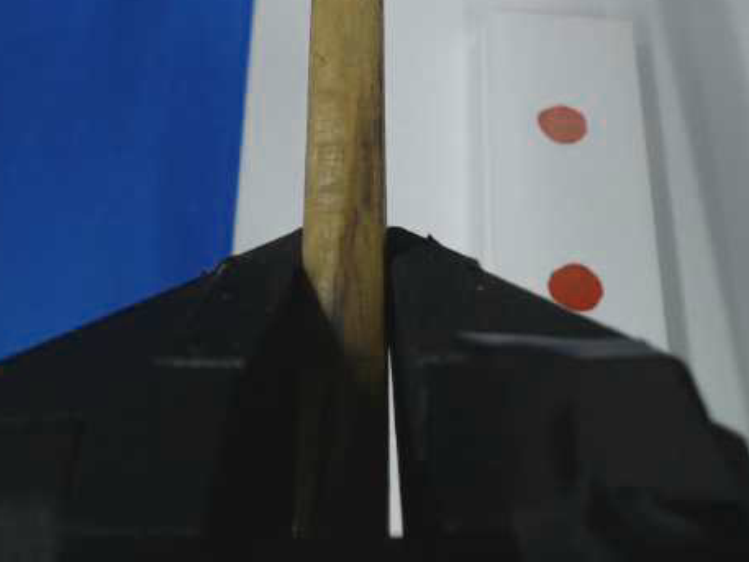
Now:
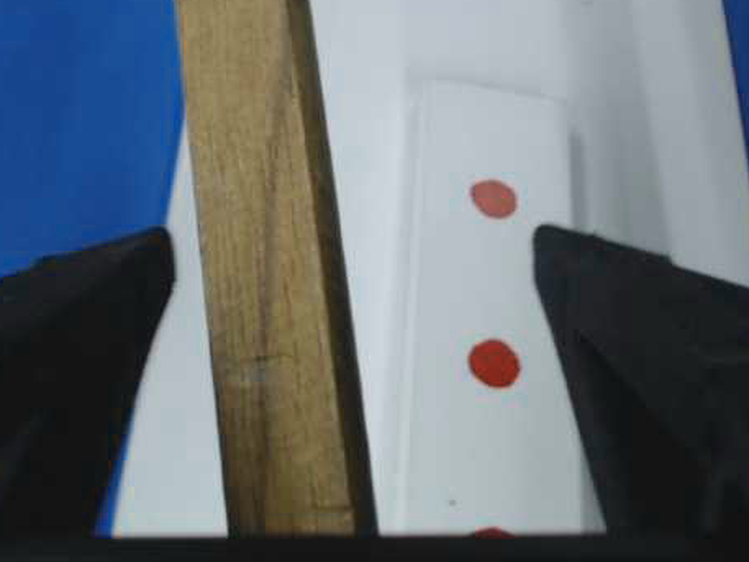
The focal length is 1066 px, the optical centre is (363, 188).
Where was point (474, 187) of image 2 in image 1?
[541, 114]
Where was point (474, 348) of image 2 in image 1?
[554, 272]
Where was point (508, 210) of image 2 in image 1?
[578, 135]
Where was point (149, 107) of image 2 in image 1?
[218, 67]
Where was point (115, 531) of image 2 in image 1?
hidden
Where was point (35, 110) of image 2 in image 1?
[109, 80]
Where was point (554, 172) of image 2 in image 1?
[624, 92]
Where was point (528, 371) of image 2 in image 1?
[609, 291]
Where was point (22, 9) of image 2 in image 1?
out of view
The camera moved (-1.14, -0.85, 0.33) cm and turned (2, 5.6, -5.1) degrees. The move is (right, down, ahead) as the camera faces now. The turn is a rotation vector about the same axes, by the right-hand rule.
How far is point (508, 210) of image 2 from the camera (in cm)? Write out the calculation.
Match in image 1: (578, 135)
Lens distortion: small
Corrected for the turn = (578, 135) rotated by (-2, -5.6, 5.1) degrees = (473, 187)
Disparity in x = 473 − 508 = -35 px
Pixels from centre = 473 − 363 = 110 px
Depth = (focal length × move right − pixels from centre × move ahead) ÷ disparity = (1066 × (-1.14) − 110 × 0.33) ÷ (-35) = (-1215.24 − 36.3) ÷ (-35) = -1251.54 ÷ (-35) = 35.8 cm
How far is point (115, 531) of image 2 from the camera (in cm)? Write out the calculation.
Match in image 1: hidden, so can't triangulate
Estimated depth ≈ 31.3 cm
